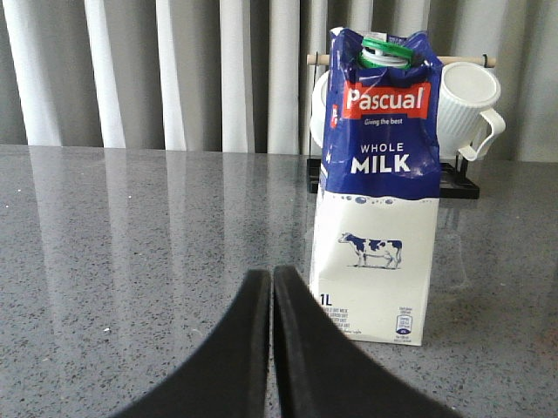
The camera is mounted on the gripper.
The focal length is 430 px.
Q1. how far away is the spot at [501, 189] from the camera in this shot
(in mm)
A1. 597 mm

Q2. hey which is further back, the spot at [262, 352] or the spot at [17, 389]
A2. the spot at [17, 389]

Q3. Work out how much farther the spot at [452, 165] lies from the camera than the spot at [47, 342] does. (in mm)
A3. 367 mm

Q4. How much distance lies between the spot at [262, 352] and the spot at [518, 35], point to point (mm)?
A4. 786 mm

Q5. If you measured straight from the spot at [17, 389] to the spot at [47, 342] with a ruler, what would you get (mm)?
A5. 41 mm

